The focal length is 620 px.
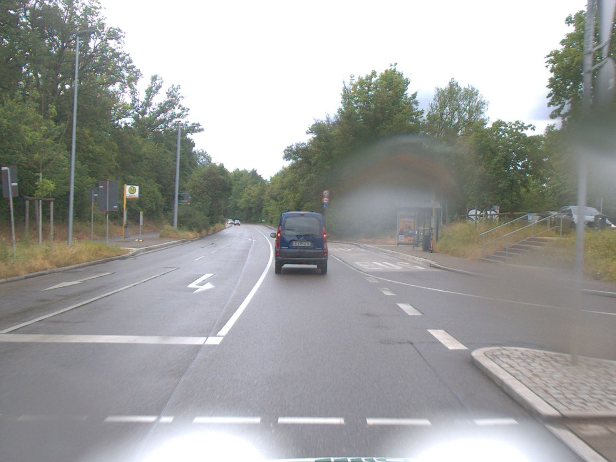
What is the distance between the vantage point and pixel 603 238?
19963 mm

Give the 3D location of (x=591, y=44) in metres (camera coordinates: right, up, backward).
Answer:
(2.92, 1.83, -6.29)

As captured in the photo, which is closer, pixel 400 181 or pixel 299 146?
pixel 400 181

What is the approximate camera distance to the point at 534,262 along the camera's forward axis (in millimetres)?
20717

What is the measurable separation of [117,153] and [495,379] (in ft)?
217

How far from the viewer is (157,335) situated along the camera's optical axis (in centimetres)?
860

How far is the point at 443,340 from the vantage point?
8134mm

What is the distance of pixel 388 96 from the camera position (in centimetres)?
6119

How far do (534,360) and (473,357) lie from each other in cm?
81

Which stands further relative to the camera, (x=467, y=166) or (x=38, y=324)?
(x=467, y=166)

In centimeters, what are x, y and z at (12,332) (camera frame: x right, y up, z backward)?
(-408, -134, -876)

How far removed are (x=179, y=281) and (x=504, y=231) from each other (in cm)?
1618

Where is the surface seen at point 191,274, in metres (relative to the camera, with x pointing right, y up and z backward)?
(-3.32, -1.18, -17.95)

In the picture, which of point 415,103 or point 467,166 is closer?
point 467,166

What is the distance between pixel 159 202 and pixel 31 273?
61439 mm

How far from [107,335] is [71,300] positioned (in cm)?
419

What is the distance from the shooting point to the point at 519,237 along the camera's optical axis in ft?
83.5

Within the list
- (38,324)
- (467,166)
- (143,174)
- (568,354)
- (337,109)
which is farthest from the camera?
(143,174)

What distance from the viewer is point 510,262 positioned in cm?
2219

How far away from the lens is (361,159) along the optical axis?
58573mm

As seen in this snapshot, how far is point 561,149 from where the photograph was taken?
1071 inches

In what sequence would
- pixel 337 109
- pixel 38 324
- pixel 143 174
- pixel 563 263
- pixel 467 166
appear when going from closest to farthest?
pixel 38 324 < pixel 563 263 < pixel 467 166 < pixel 337 109 < pixel 143 174

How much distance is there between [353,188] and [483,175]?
87.7 feet
